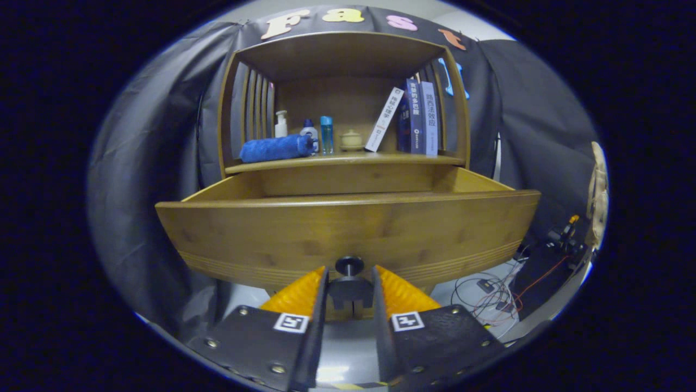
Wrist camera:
- the point at (385,280) distance from lens (cm): 12.1
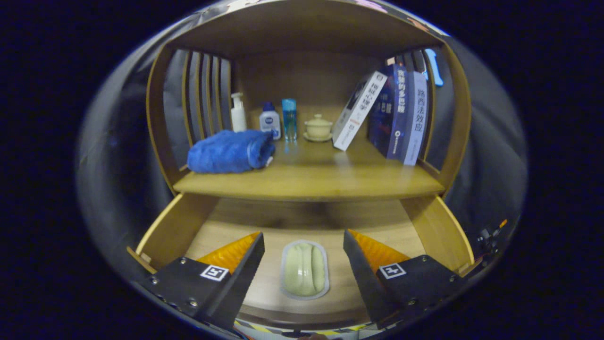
- the point at (271,78) distance from lens (cm): 40.7
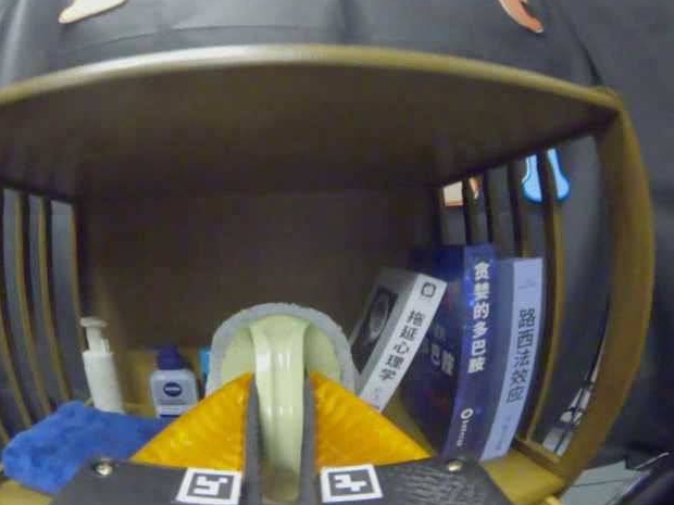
- the point at (529,177) distance from lens (cm): 63.7
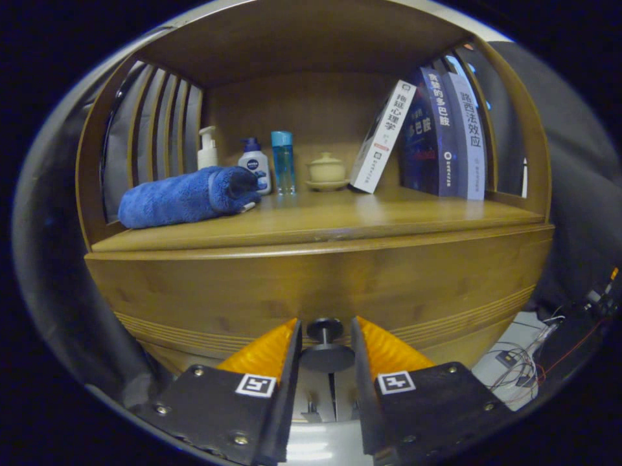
- the point at (205,370) distance from lens (cm): 6.3
